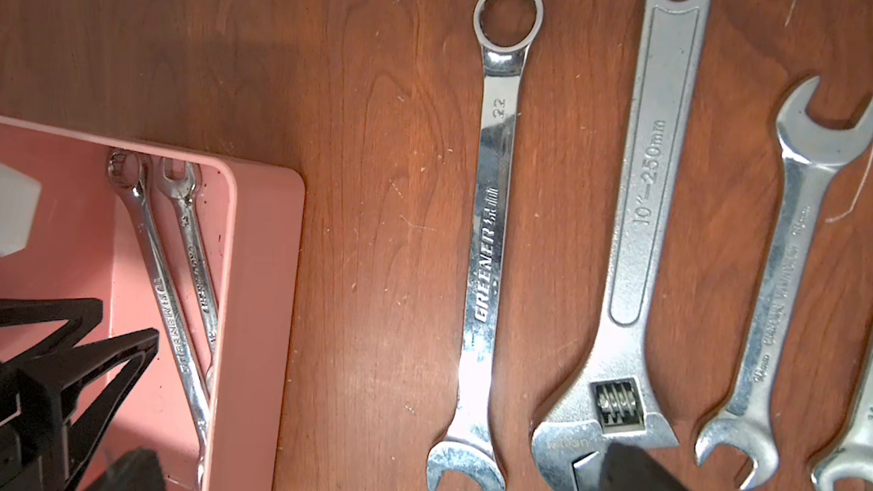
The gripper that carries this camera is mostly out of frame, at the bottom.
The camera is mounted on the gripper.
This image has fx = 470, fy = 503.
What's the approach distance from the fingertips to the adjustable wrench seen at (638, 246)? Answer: 12.6 centimetres
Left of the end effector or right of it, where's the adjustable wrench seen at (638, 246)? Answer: right
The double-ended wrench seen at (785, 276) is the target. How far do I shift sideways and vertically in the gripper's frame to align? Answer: 17.0 centimetres to the right, 2.7 centimetres down
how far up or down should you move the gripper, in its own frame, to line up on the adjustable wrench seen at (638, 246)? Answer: 2.2 centimetres down
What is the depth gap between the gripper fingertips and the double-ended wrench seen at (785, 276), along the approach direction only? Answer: 11.1 centimetres
